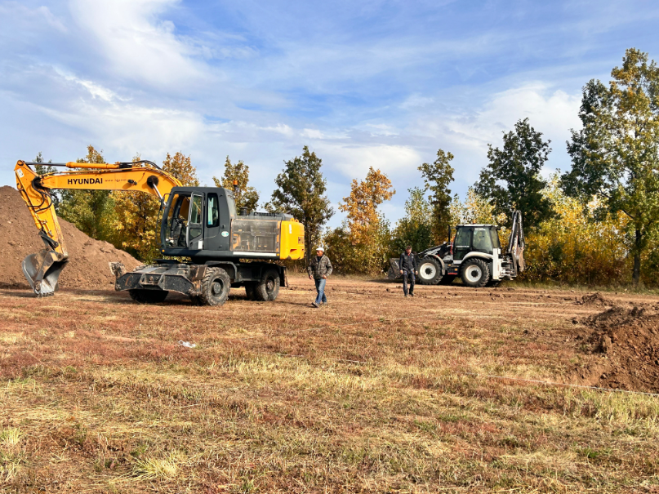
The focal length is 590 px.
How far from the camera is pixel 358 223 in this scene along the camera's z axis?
3860 centimetres

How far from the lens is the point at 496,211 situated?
34.1m

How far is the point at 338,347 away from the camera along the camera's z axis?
1005 centimetres

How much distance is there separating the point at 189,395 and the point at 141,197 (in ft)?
98.3

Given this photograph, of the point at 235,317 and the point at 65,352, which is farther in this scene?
the point at 235,317

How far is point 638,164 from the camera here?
26.2m

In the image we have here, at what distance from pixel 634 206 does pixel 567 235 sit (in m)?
3.71

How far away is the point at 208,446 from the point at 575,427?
12.0 ft

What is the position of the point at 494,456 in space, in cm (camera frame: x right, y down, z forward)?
(141, 179, 504)

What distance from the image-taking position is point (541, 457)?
5.04 meters

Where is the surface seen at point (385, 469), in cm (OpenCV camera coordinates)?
(45, 178, 472)

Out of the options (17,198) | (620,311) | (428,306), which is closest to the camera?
(620,311)

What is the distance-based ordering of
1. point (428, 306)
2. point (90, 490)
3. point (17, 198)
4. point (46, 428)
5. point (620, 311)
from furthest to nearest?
point (17, 198), point (428, 306), point (620, 311), point (46, 428), point (90, 490)

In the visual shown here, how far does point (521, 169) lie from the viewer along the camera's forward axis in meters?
33.7

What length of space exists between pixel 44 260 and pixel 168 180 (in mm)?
4184

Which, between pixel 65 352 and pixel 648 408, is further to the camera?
pixel 65 352

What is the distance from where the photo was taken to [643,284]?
26103 millimetres

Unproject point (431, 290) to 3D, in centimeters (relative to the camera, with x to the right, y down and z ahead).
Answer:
(420, 178, 2427)

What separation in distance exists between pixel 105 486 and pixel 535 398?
486 cm

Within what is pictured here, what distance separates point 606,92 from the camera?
39.5 m

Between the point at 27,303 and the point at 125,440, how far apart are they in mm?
12102

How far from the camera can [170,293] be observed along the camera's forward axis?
792 inches
